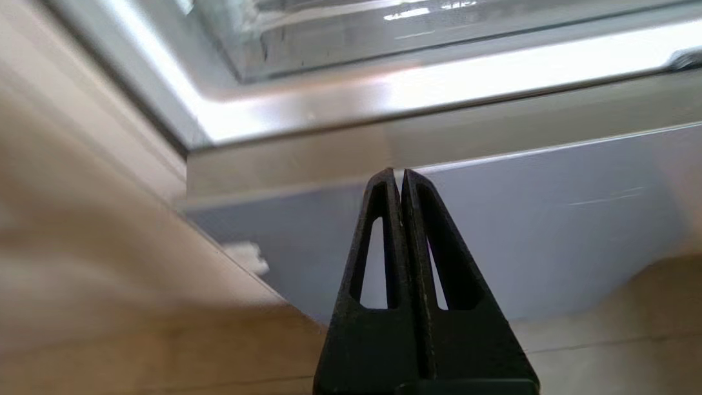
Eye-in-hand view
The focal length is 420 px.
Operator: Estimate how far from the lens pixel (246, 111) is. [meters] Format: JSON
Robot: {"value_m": 0.392}
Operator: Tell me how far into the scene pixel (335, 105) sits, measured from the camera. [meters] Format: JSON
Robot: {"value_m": 0.385}
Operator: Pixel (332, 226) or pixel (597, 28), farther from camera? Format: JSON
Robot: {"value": "pixel (332, 226)"}
